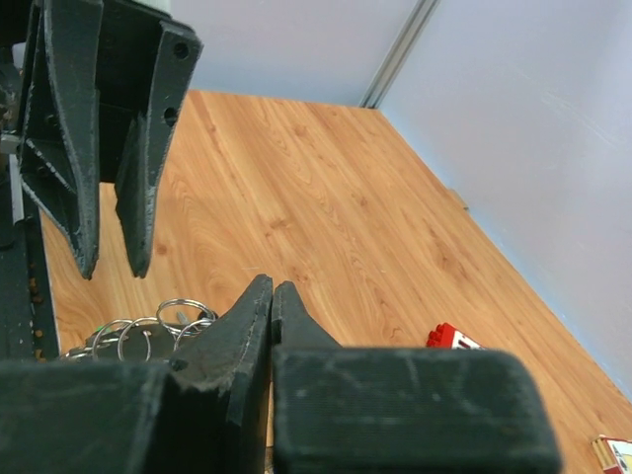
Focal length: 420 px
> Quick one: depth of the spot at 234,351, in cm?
~8.2 cm
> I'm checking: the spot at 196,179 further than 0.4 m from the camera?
yes
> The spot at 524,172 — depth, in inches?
~29.5 in
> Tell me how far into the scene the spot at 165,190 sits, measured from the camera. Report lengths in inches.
~21.0 in
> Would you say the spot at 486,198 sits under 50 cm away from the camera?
no
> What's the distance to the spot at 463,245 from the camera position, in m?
~0.740 m
